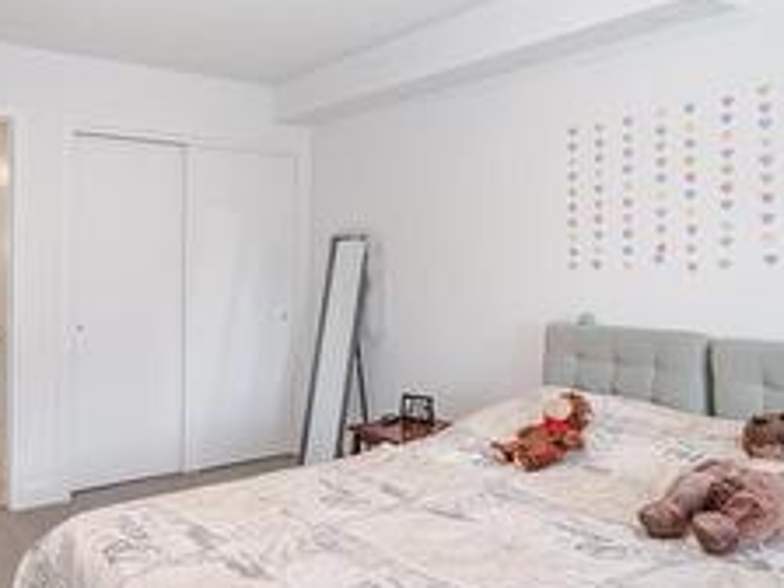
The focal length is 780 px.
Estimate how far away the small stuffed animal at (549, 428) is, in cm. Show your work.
Endpoints: (502, 460), (588, 398)
True size ≈ 36.7 cm
Size in pixels = √((588 − 502)² + (460 − 398)²) = 106 px
Distance from the camera = focal length × true size / size in pixels = 780 × 36.7 / 106 = 270.1 cm
